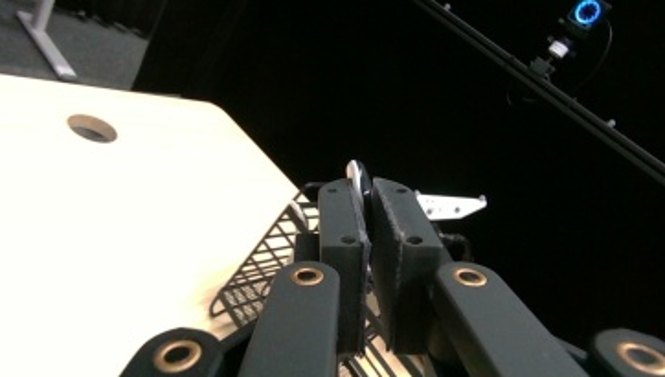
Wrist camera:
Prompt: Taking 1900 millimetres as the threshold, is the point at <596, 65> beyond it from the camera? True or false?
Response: false

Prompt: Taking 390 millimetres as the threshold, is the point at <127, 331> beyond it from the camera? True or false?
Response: false

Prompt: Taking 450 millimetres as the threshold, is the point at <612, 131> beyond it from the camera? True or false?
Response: true

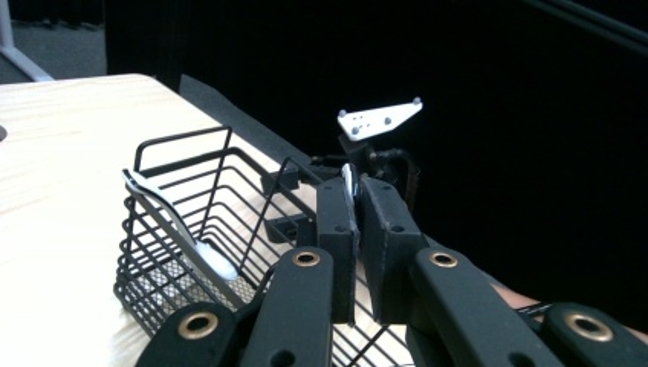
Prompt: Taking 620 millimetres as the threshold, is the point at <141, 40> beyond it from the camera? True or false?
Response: true

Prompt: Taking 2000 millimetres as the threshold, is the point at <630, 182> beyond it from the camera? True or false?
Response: false

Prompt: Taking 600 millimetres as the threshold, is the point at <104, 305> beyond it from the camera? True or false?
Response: false

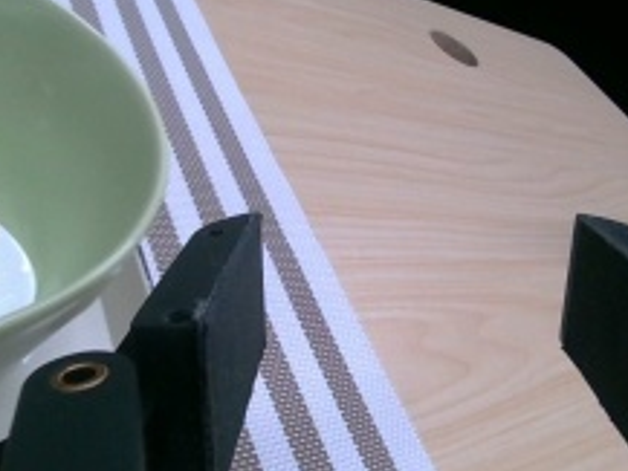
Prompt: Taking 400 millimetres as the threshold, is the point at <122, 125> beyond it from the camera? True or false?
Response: false

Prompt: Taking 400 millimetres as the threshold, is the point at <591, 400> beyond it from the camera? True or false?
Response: false

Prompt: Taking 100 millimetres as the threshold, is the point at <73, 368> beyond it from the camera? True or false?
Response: false

